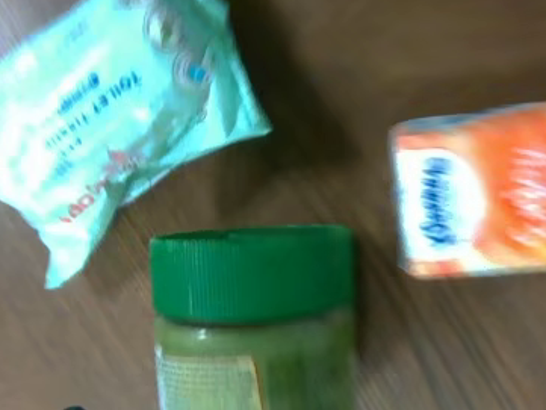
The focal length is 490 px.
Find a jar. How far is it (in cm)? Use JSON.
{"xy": [253, 283], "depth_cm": 13.3}
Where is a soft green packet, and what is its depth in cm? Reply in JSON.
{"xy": [115, 99], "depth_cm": 16.0}
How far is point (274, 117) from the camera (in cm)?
19.4
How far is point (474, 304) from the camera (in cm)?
19.3
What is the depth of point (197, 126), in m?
0.170
